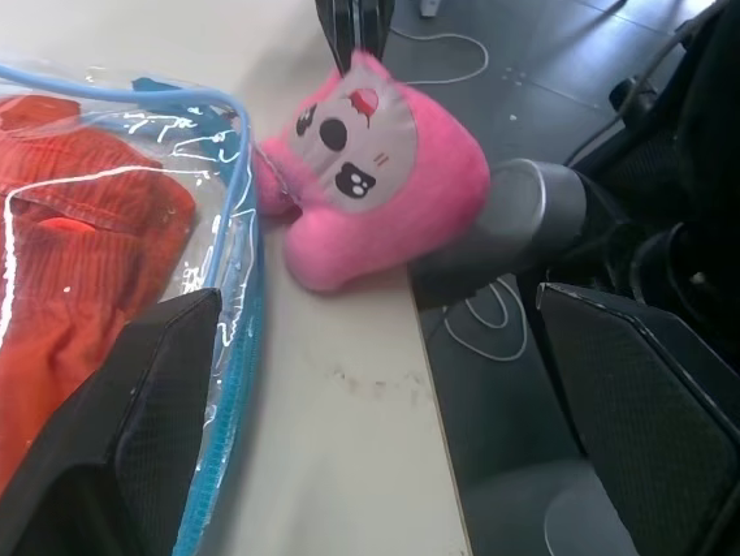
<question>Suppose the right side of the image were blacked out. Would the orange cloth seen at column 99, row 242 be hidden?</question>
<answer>no</answer>
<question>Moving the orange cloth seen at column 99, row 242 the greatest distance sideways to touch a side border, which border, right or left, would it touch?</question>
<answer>right</answer>
